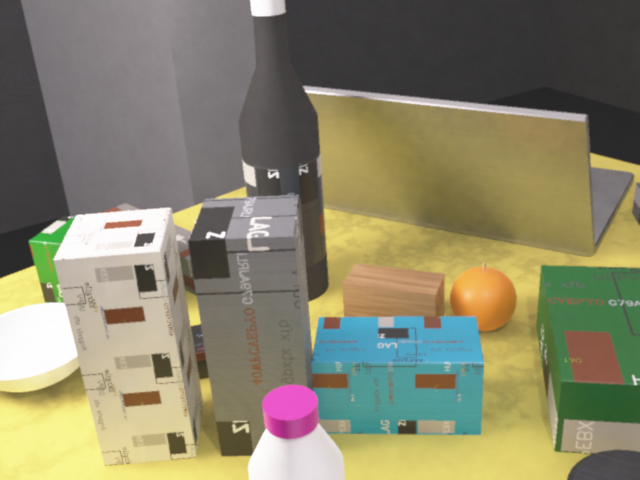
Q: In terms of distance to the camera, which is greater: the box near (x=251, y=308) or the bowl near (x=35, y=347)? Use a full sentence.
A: Of the box near (x=251, y=308) and the bowl near (x=35, y=347), the one farther from the camera is the bowl.
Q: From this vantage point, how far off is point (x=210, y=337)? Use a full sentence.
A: The camera sees point (x=210, y=337) at a depth of 55 centimeters.
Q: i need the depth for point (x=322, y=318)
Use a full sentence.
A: From where the picture was taken, point (x=322, y=318) is about 64 centimeters away.
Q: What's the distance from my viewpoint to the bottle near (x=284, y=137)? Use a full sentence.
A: Measured from the camera, the bottle near (x=284, y=137) is 71 centimeters away.
